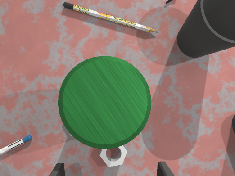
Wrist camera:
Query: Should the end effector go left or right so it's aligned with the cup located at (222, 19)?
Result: right
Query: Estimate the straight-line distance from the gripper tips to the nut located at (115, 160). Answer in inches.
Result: 3.3 inches
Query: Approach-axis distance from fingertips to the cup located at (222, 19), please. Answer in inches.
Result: 4.8 inches
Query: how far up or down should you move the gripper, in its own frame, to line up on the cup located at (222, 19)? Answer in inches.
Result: 5.7 inches up
